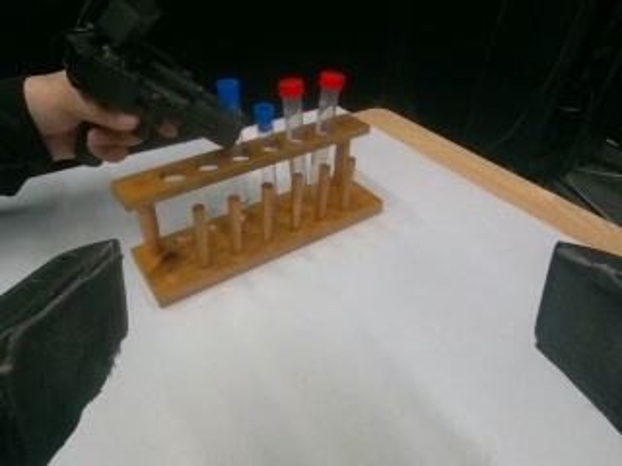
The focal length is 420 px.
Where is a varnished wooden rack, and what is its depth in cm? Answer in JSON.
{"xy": [189, 259], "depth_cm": 35.8}
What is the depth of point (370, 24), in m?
1.467
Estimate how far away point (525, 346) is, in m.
0.310
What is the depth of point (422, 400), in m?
0.275
